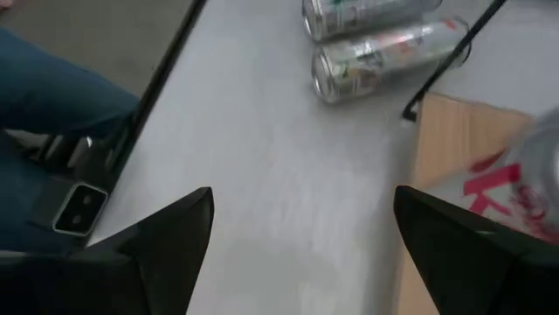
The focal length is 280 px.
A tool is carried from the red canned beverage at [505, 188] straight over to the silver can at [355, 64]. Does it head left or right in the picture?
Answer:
Left.
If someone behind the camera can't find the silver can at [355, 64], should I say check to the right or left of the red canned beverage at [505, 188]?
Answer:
Left.
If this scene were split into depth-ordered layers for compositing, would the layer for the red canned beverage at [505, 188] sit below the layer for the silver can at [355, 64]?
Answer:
No.
